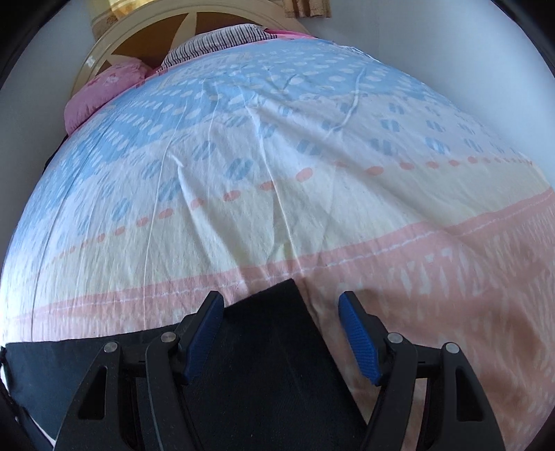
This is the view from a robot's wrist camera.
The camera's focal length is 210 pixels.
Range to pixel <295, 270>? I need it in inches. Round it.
~5in
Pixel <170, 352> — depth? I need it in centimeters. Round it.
~6cm
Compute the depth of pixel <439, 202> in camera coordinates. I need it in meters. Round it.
~0.13m
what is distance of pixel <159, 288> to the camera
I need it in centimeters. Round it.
~13cm
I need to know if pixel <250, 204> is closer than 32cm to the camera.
Yes
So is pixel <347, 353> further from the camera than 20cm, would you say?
No
